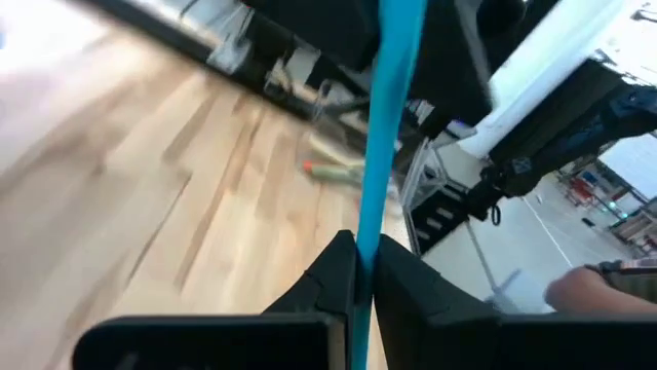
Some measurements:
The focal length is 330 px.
Prompt: Checking: how far is the spot at <23, 271> from my camera right now?
A: 0.442 meters B: 0.273 meters
Response: B

Prompt: Can you tell how far the spot at <92, 320> is from the camera?
A: 0.271 meters B: 0.486 meters C: 1.564 meters D: 0.872 meters
Response: A

Prompt: How far away does the spot at <374, 251> sit from the point where this was shot?
A: 0.633 meters B: 0.092 meters C: 0.174 meters D: 0.332 meters
Response: B

Prompt: Can you estimate how far the spot at <374, 251> is from the spot at <92, 320>?
A: 0.185 meters B: 0.290 meters
Response: B

Prompt: Measure the straight-line distance from the spot at <32, 67> to the spot at <347, 204>.
A: 0.227 meters B: 0.334 meters C: 0.493 meters
Response: C

Prompt: The spot at <32, 67> or the spot at <347, 204>, which one's closer?
A: the spot at <347, 204> B: the spot at <32, 67>
Response: B

